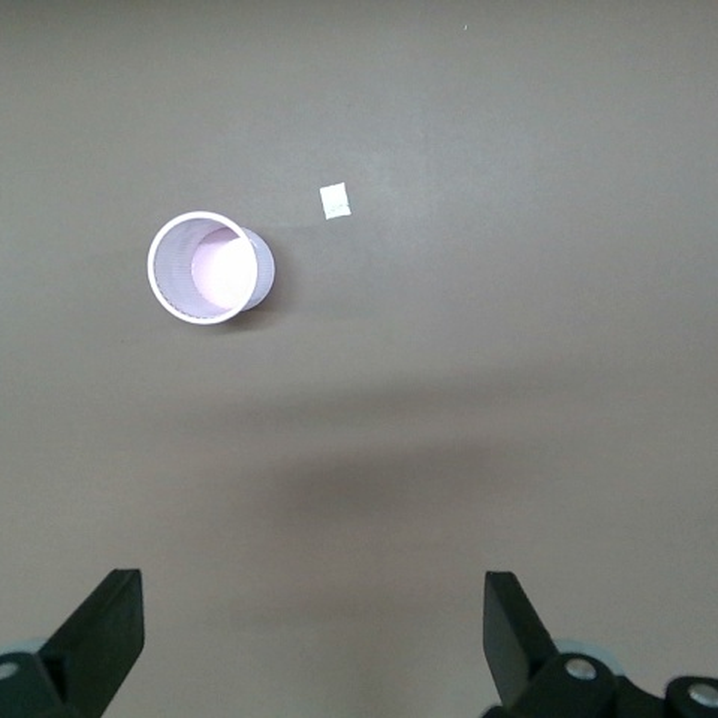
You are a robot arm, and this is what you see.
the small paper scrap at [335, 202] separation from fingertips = 44.3cm
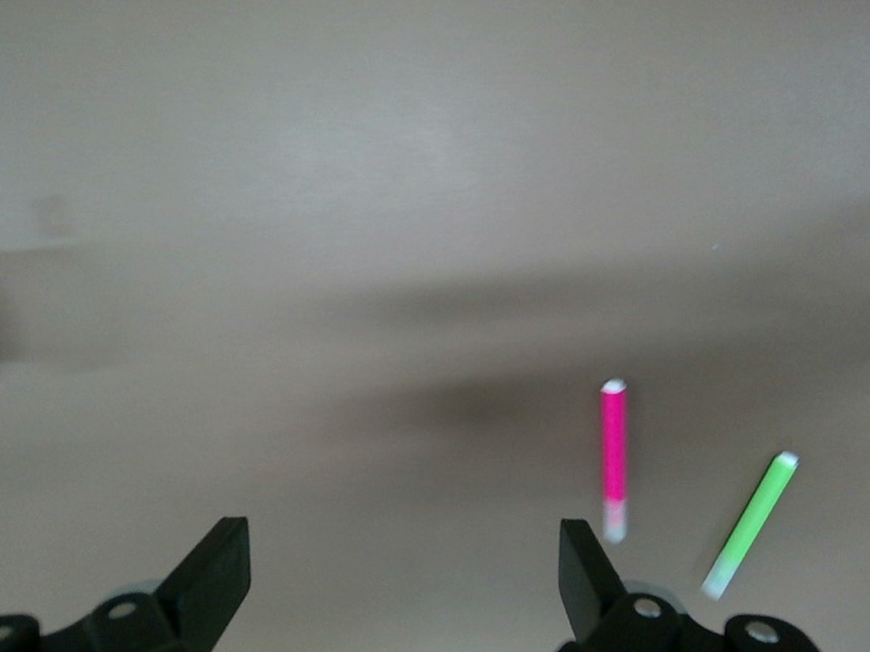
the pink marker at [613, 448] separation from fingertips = 28.1cm
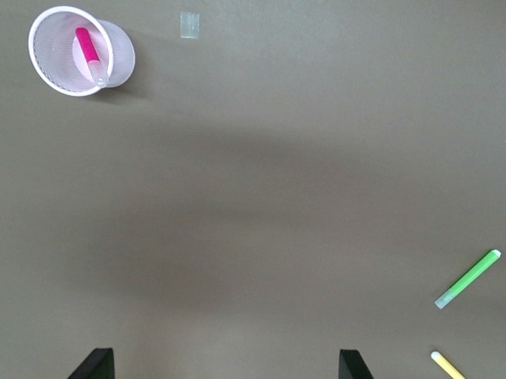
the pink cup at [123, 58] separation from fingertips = 41.6cm
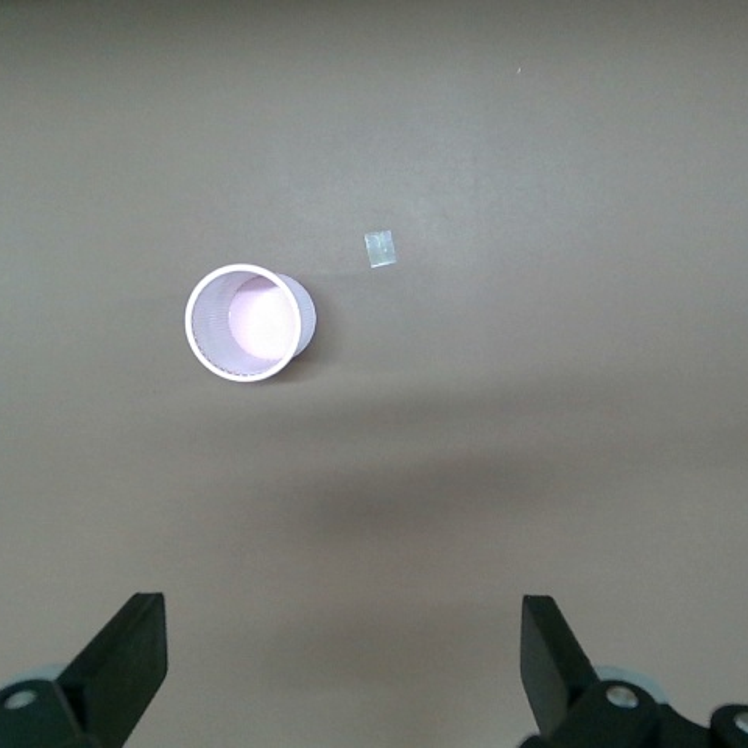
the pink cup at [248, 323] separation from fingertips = 42.7cm
